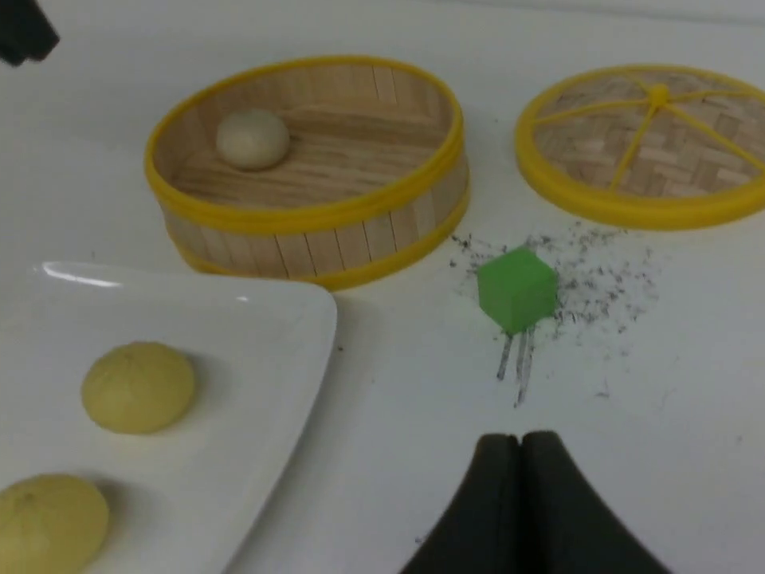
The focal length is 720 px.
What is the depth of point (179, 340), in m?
0.446
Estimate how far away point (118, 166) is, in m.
0.611
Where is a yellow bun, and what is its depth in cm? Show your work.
Position in the image: (138, 393)
Edges: (138, 342), (138, 434)
Apparent span = 434 - 342 = 92 px
True span ≈ 5.0 cm
Distance from the camera = focal length · true span / apparent span = 720 · 5.0 / 92 = 39.1 cm
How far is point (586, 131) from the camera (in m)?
0.559
